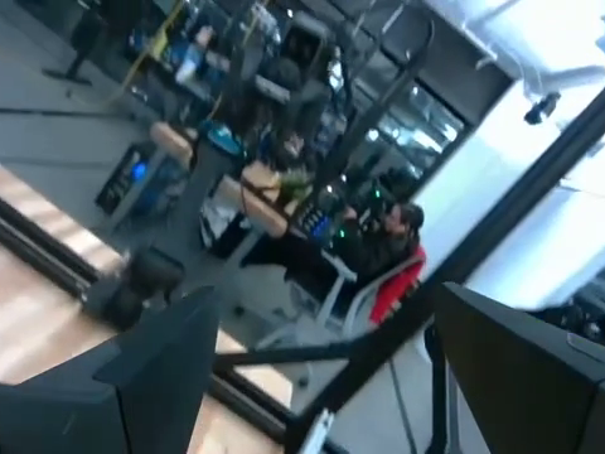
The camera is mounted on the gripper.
<question>is the spot at pixel (345, 318) nearer to camera compared to the spot at pixel (38, 322)</question>
<answer>no</answer>
<question>Which one is closer to the lens, the spot at pixel (103, 203) or the spot at pixel (178, 249), in this image? Answer in a sentence.</question>
<answer>Of the spot at pixel (103, 203) and the spot at pixel (178, 249), the one in front from the camera's view is the spot at pixel (178, 249).</answer>
<question>Please estimate how far the spot at pixel (345, 318) lies from the spot at pixel (103, 203). I need it in meters. Answer in a sentence.</question>
<answer>The distance separating the spot at pixel (345, 318) and the spot at pixel (103, 203) is roughly 1.65 m.</answer>
<question>what depth is the spot at pixel (386, 150) at
I need it in meters. Answer in a sentence.</question>
<answer>The spot at pixel (386, 150) lies at roughly 4.67 m from the camera.</answer>
<question>how far the spot at pixel (38, 322) from the spot at pixel (178, 249)
I need it in meters. Answer in a sentence.</question>
<answer>The Euclidean distance from the spot at pixel (38, 322) to the spot at pixel (178, 249) measures 0.22 m.</answer>
<question>checking depth order, the spot at pixel (242, 285) or the spot at pixel (32, 39) nearer the camera? Answer in a sentence.</question>
<answer>Looking at the spot at pixel (242, 285) and the spot at pixel (32, 39), the camera sits closer to the spot at pixel (242, 285).</answer>
